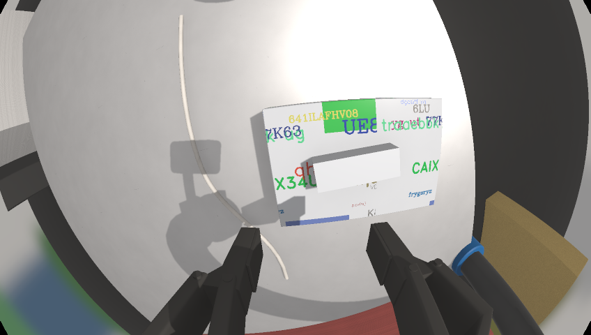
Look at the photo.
Can you estimate how far the block near (356, 167) is from the point at (288, 118) in cm? Roughly is fine. Just the number.
Answer: 8
Which is at less depth: the point at (288, 118) or the point at (183, 170)?
Answer: point at (288, 118)
I need to know which is nearer the camera, the block near (356, 167) or the point at (222, 229).
Answer: block near (356, 167)
As seen in the photo, which lies farther from the camera: the point at (362, 147) or the point at (181, 283)?
Answer: point at (181, 283)
What's the distance from my viewpoint to the box near (346, 132) in cm? Roughly is fine. Just the number.
Answer: 20
depth of the point at (245, 79)
[cm] Roughly is fine. Just the number.
Answer: 23
Checking: how far is the point at (350, 75) from my camera right now in cm? Roughly is fine. Just the number.
Answer: 23
How far is the point at (350, 75) away from the box near (346, 132) in cm? Roughly is fine. Just the number.
Answer: 8
